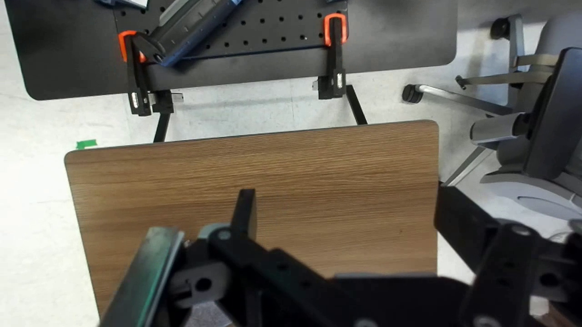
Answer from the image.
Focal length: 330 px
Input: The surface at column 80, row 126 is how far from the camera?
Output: 1.187 m
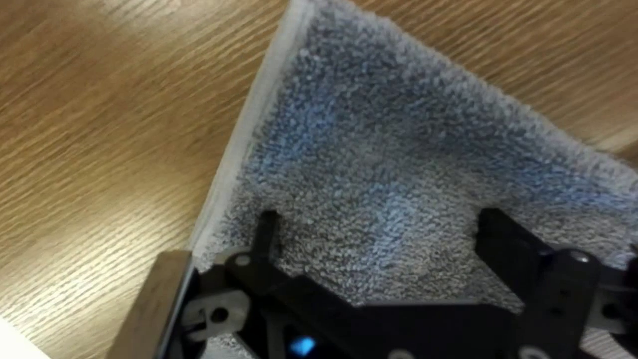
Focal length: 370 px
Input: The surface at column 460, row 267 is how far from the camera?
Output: 0.158 m
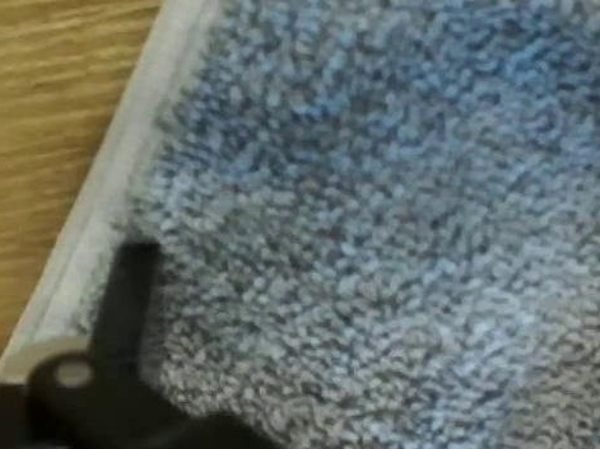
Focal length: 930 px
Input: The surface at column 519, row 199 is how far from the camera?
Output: 0.157 m
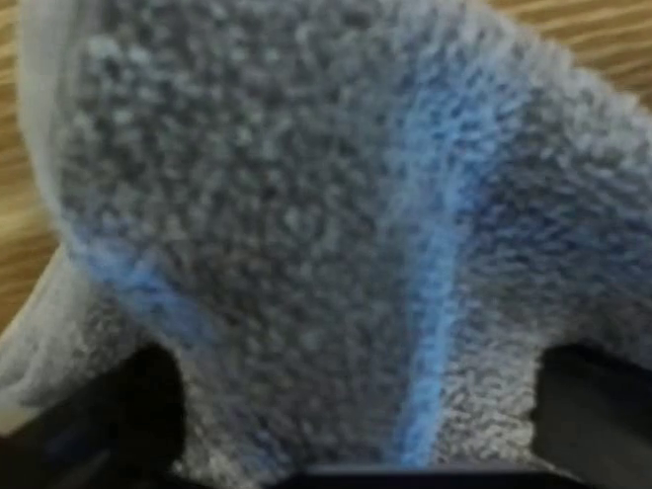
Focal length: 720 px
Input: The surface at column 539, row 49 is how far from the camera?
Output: 0.115 m
